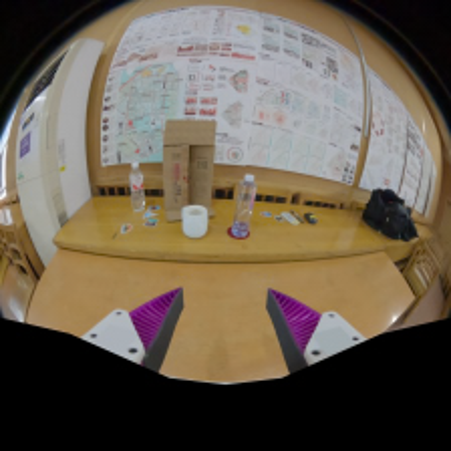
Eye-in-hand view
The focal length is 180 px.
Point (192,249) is 4.9 centimetres above the table.
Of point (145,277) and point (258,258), point (258,258) is higher.
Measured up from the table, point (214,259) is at 2.0 centimetres.
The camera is 43.7 centimetres above the table.
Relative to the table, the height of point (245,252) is 4.8 centimetres.
